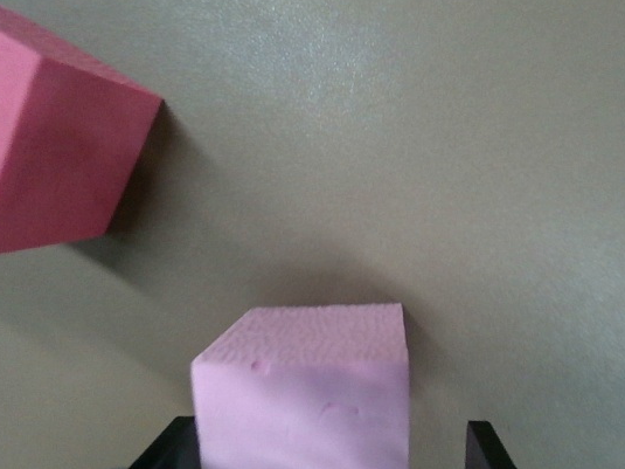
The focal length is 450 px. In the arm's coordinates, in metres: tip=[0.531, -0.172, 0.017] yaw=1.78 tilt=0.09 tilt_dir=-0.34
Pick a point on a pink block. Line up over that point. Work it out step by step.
Pink block: pixel (306, 436)
Going straight down, the gripper lands at: (333, 443)
Gap right in the image: about -0.002 m
Gap up in the image: about 0.024 m
Image right, in the arm's axes = (cos(yaw), sin(yaw)) = (cos(1.78), sin(1.78)) = (-0.208, 0.978)
Image up, in the arm's axes = (-sin(yaw), cos(yaw)) = (-0.978, -0.208)
Move = gap right * image right + gap up * image up = -0.002 * (-0.208, 0.978) + 0.024 * (-0.978, -0.208) = (-0.023, -0.007) m
Target = tip + move = (0.531, -0.172) + (-0.023, -0.007) = (0.508, -0.179) m
Distance to move = sqrt((-0.023)^2 + (-0.007)^2) = 0.024 m
Lined up to begin with (within 0.02 m)? 0.024 >= 0.02, so no
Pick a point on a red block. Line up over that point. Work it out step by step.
Red block: pixel (50, 138)
Going straight down, the gripper lands at: (333, 443)
Gap right in the image: about -0.074 m
Gap up in the image: about 0.106 m
Image right, in the arm's axes = (cos(yaw), sin(yaw)) = (cos(1.78), sin(1.78)) = (-0.208, 0.978)
Image up, in the arm's axes = (-sin(yaw), cos(yaw)) = (-0.978, -0.208)
Move = gap right * image right + gap up * image up = -0.074 * (-0.208, 0.978) + 0.106 * (-0.978, -0.208) = (-0.088, -0.094) m
Target = tip + move = (0.531, -0.172) + (-0.088, -0.094) = (0.443, -0.266) m
Distance to move = sqrt((-0.088)^2 + (-0.094)^2) = 0.129 m
Lined up to begin with (within 0.02 m)? 0.129 >= 0.02, so no
